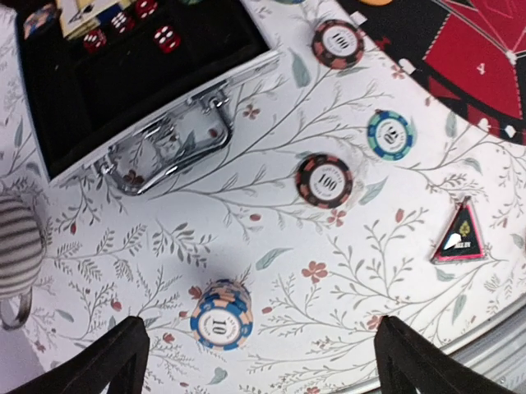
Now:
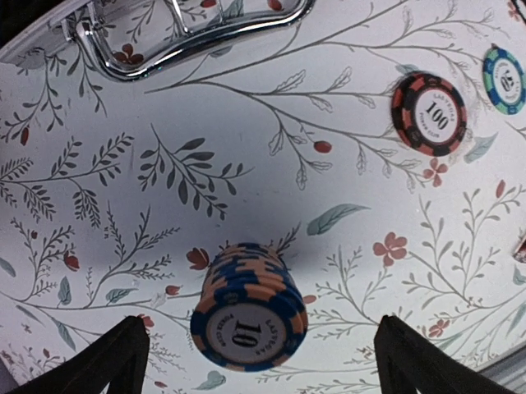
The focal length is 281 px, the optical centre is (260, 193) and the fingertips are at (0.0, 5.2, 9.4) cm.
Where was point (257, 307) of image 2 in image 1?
[221, 310]
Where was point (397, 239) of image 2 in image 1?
[317, 264]
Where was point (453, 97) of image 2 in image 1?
[338, 166]
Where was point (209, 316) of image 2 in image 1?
[198, 318]
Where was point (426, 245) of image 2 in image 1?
[341, 265]
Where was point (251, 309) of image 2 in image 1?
[218, 312]
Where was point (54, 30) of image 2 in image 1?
[86, 169]
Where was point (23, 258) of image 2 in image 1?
[79, 308]
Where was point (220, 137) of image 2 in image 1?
[196, 220]
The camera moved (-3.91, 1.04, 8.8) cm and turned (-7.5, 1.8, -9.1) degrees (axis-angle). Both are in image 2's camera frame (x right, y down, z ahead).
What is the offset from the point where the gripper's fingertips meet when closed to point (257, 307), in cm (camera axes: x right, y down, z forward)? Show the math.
In image 1: (221, 310)
Lens distortion: too large to triangulate
Estimated depth ~ 8.6 cm
Right of the camera ~ -0.1 cm
Down from the camera ~ 3.7 cm
From the fingertips = (right, down, depth) - fingertips = (-0.1, 3.7, 8.6) - (0.0, 5.2, 9.4) = (-0.1, -1.5, -0.8) cm
Between the fingers? maybe
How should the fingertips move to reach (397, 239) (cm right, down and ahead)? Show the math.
In image 1: (317, 264)
Lens distortion: too large to triangulate
Estimated depth ~ 13.1 cm
Right of the camera ~ 7.0 cm
Down from the camera ~ 2.4 cm
From the fingertips = (right, down, depth) - fingertips = (7.0, 2.4, 13.1) - (0.0, 5.2, 9.4) = (7.0, -2.8, 3.7) cm
Between the fingers? no
